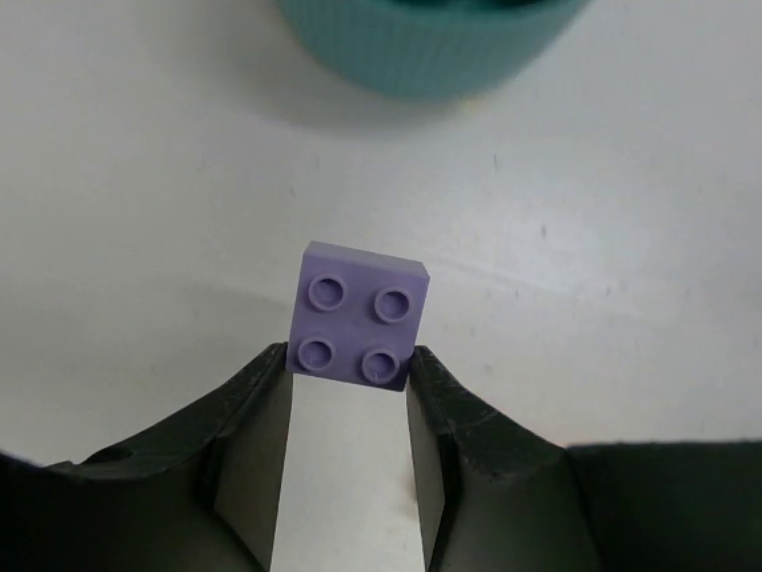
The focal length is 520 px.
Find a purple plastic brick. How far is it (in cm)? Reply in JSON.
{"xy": [359, 299], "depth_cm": 12.7}
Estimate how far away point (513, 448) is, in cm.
7.5
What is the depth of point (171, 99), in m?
0.24
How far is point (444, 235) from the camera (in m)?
0.26
